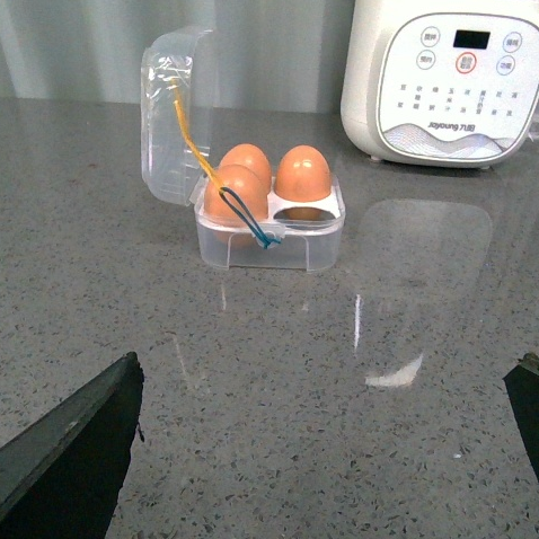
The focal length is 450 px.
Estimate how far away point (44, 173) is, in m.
0.436
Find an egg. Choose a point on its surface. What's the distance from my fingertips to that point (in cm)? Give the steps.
Where the fingertips would meet: pixel (324, 370), depth ≈ 10.2 cm
Egg: pixel (248, 156), depth ≈ 31.9 cm
Ahead = object depth − fingertip depth = 31.9 − 10.2 = 21.7 cm
Right of the fingertips ≈ -3.4 cm
Down from the fingertips ≈ -10.6 cm
Total distance = √(ahead² + right² + down²) = √(21.7² + (-3.4)² + (-10.6)²) = 24.4 cm
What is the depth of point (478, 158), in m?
0.457
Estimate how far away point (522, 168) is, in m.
0.519
